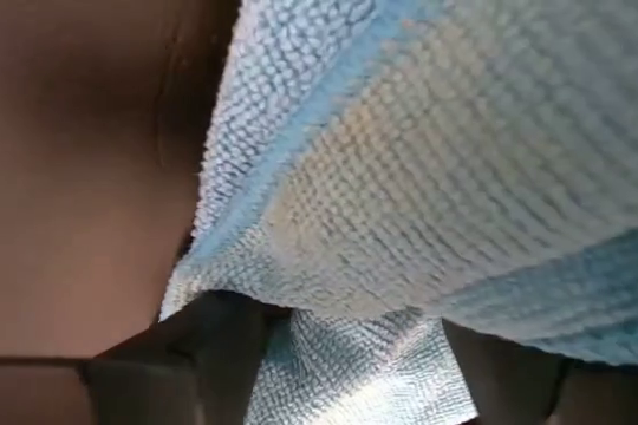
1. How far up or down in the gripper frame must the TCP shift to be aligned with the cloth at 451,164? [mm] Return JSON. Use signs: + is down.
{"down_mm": -43}
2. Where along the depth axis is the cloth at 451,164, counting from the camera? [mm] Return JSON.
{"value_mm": 56}
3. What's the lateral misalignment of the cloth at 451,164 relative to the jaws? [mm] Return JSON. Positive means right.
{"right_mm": 9}
